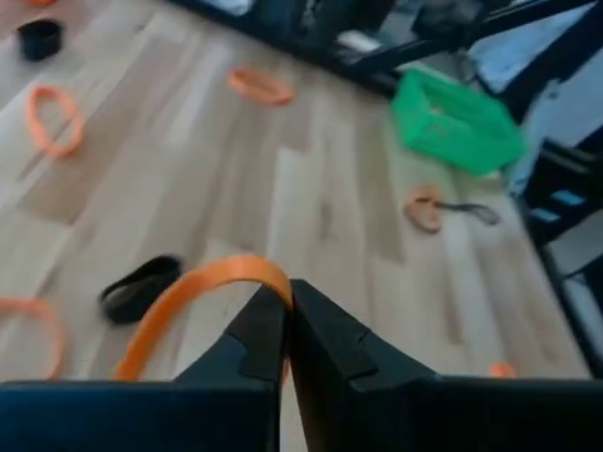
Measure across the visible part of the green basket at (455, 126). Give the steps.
Actual size ~ 16.6 cm
Opposite edges: (393, 100), (523, 151)
Apparent size = sqrt((523 - 393)**2 + (151 - 100)**2) = 140 px
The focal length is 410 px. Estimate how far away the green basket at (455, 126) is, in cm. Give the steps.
Distance from the camera = focal length * actual size / apparent size = 410 * 16.6 / 140 = 48.6 cm
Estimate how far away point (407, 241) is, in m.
0.384
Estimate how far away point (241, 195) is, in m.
0.342
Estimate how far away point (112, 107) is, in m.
0.352
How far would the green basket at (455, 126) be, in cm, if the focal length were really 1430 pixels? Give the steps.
Distance from the camera = focal length * actual size / apparent size = 1430 * 16.6 / 140 = 169.6 cm
